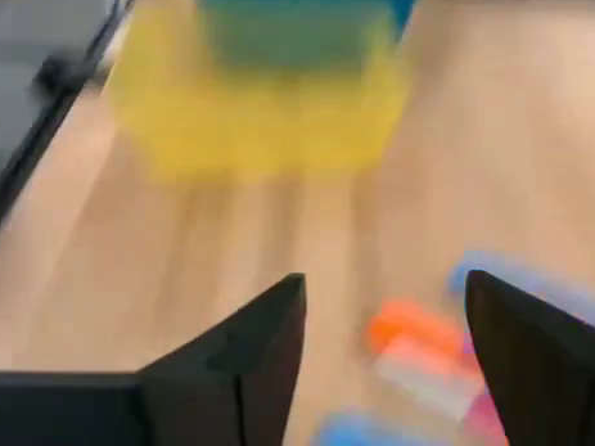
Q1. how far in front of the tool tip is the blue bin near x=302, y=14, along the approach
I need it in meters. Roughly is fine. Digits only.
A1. 0.26

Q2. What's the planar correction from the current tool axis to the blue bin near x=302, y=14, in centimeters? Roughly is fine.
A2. left 4, up 9

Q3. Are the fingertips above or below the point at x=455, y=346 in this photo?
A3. above

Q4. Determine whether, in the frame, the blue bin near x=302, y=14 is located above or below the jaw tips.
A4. above

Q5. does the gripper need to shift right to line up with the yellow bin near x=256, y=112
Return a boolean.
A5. false

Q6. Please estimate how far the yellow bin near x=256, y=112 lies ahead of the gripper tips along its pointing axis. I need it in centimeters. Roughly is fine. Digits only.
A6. 16

